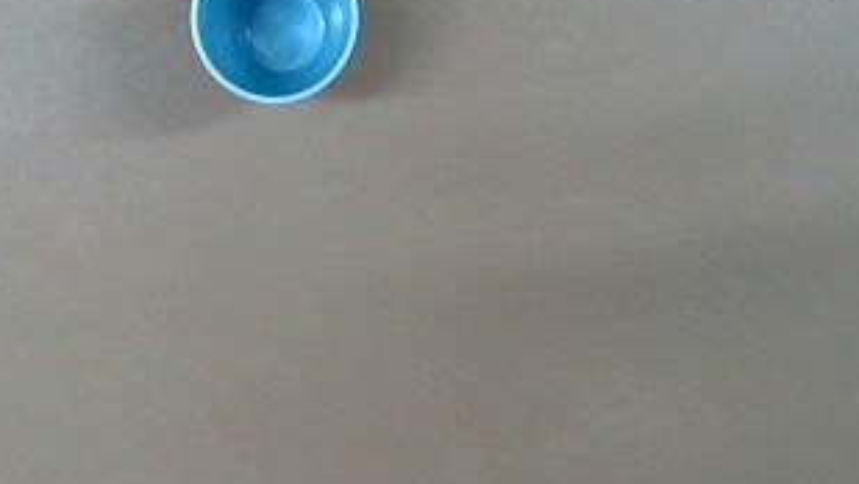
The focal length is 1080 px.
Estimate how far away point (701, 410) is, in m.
0.63
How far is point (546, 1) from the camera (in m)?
0.60
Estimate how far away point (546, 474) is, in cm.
62.9
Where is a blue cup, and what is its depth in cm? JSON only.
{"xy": [273, 15], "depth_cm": 58.6}
